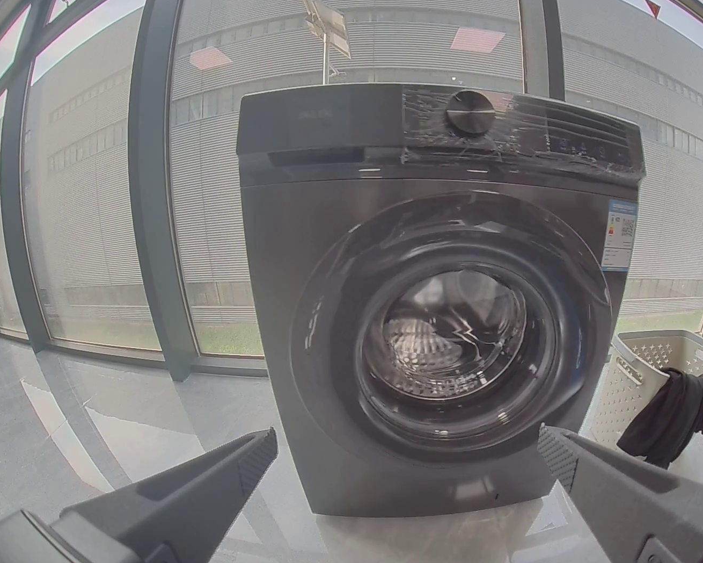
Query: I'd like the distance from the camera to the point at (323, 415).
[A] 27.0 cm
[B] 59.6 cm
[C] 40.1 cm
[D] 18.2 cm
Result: C
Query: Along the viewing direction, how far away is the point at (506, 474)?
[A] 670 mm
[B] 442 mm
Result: B
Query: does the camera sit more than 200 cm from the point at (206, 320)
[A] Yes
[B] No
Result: B
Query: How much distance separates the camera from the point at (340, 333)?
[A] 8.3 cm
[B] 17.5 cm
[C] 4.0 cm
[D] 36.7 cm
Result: D
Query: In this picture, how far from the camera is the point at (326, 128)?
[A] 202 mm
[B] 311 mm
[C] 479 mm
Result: B
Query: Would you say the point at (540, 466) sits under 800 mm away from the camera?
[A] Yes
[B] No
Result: A
